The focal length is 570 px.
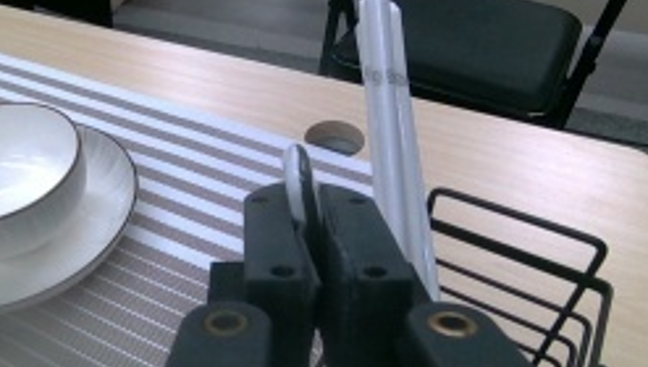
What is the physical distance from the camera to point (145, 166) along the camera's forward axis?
17.49 inches

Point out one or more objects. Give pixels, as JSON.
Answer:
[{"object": "thin white utensil", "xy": [300, 174]}]

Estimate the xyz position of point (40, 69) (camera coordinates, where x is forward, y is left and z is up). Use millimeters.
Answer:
(534, 280, 113)

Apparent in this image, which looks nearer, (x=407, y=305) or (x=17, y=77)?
(x=407, y=305)

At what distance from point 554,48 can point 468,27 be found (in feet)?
0.501

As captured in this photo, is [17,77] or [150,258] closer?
[150,258]

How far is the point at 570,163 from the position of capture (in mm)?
480

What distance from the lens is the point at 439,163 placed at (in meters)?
0.469

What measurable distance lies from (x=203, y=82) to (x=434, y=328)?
0.494 m

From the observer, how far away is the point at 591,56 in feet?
3.038

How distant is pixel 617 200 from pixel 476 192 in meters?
0.103

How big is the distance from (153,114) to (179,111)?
0.92 inches

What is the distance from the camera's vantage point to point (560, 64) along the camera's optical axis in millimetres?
1037

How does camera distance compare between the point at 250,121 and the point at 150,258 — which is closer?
the point at 150,258

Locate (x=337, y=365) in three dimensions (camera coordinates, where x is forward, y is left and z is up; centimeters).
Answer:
(8.5, -0.2, -2.7)

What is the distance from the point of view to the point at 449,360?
66mm

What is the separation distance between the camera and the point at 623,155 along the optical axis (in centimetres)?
49.2

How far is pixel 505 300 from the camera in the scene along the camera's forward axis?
0.375 meters
